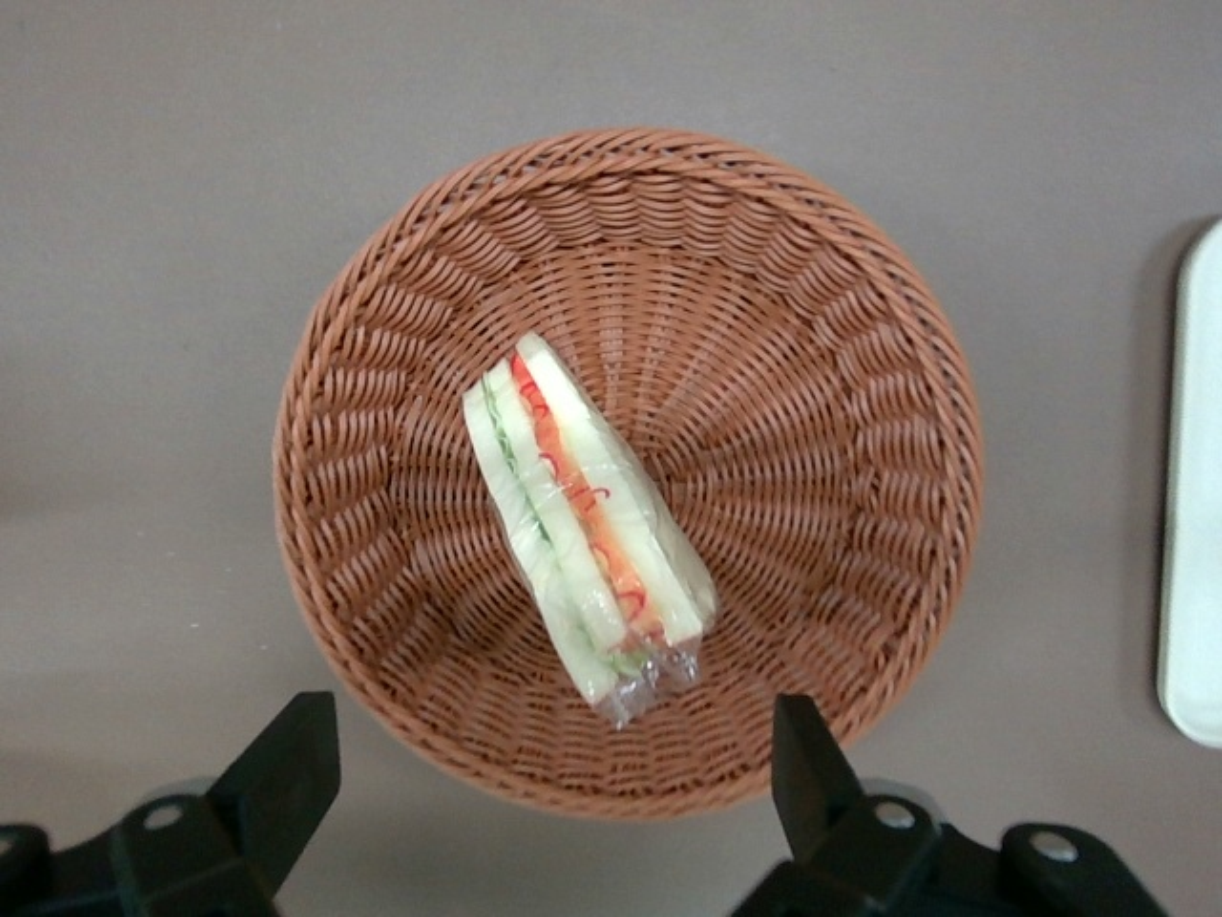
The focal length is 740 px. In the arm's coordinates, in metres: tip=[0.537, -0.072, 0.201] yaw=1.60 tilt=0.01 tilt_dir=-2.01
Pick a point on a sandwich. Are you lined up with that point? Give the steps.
Sandwich: pixel (587, 520)
Going straight down, the gripper lands at: (580, 584)
Error right in the image ≈ 0.003 m
Error up in the image ≈ 0.018 m
Image right, in the arm's axes = (cos(yaw), sin(yaw)) = (cos(1.60), sin(1.60)) = (-0.029, 1.000)
Image up, in the arm's axes = (-sin(yaw), cos(yaw)) = (-1.000, -0.029)
Move = error right * image right + error up * image up = 0.003 * (-0.029, 1.000) + 0.018 * (-1.000, -0.029) = (-0.018, 0.002) m
Target = tip + move = (0.537, -0.072) + (-0.018, 0.002) = (0.519, -0.070) m
Distance to move = sqrt((-0.018)^2 + 0.002^2) = 0.018 m
Lined up (within 0.02 m)? 0.018 < 0.02, so yes
